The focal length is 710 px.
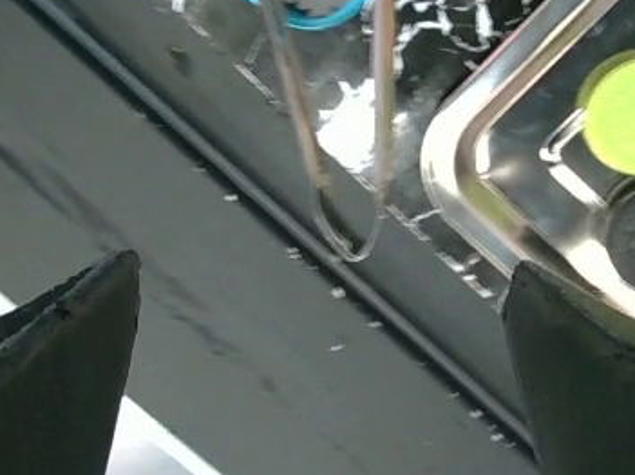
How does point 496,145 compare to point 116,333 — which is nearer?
point 116,333

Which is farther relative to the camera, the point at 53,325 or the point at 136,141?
the point at 136,141

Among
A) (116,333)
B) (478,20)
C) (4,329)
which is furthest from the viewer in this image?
(478,20)

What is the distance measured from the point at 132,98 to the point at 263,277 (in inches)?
3.72

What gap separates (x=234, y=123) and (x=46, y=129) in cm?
8.0

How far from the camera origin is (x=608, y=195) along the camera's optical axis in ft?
0.899

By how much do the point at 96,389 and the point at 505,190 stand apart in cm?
19.6

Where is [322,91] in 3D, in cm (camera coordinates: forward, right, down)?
(27.7, 0.2, -5.8)

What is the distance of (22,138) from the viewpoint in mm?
302

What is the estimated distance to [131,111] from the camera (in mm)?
292

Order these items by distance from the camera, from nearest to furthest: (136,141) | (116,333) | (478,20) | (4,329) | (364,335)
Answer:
1. (4,329)
2. (116,333)
3. (478,20)
4. (136,141)
5. (364,335)

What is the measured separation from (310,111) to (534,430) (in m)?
0.179

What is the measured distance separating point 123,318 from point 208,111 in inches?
6.88

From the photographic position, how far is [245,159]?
30.7cm

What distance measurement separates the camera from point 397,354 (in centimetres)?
32.0

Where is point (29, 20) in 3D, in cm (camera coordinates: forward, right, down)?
(28.3, -11.7, -8.9)

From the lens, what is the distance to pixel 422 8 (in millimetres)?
257

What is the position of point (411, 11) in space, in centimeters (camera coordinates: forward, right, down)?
(25.8, 3.5, -8.4)

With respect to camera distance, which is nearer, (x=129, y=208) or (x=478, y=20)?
(x=478, y=20)

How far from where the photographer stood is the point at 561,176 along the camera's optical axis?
27.5 cm

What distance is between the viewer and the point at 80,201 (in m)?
0.310

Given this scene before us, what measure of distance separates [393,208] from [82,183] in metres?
0.135

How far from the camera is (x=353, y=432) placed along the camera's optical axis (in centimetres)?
33.9
